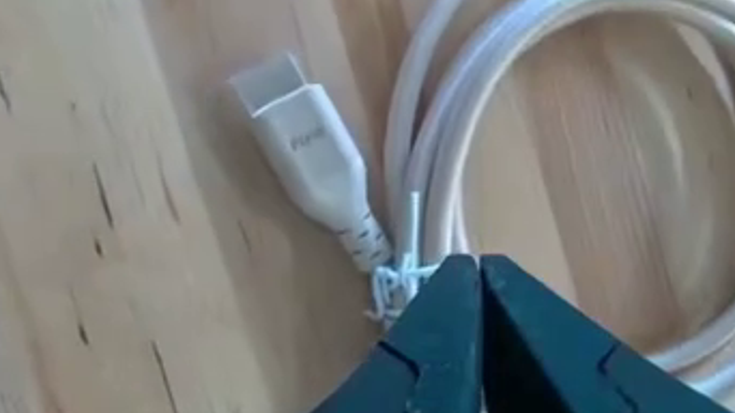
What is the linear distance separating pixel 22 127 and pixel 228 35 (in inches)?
1.93

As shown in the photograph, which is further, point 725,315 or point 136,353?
point 725,315

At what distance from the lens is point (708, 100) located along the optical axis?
207mm

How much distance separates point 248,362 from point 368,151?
0.06 metres

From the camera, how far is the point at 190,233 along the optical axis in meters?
0.17

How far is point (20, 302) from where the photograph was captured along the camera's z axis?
0.16 m

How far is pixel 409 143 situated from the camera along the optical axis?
17.7 cm

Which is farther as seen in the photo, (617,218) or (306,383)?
(617,218)

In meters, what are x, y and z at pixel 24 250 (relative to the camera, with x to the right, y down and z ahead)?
(-0.074, 0.009, 0.157)

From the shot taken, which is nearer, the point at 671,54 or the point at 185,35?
the point at 185,35

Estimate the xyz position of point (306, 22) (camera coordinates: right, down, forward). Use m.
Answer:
(-0.015, -0.046, 0.171)

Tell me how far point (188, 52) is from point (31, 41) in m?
0.03

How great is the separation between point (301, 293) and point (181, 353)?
0.03 m

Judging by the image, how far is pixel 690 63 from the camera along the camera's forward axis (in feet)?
0.67

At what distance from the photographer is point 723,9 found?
184mm

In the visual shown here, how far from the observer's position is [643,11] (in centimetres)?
19.9

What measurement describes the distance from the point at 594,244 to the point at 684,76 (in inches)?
2.37

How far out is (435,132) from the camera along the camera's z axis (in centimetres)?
17.1

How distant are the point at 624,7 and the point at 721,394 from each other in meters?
0.12

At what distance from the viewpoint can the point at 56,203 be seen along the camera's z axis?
15.8cm

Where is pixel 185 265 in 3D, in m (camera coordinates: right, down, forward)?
(-0.042, 0.013, 0.166)
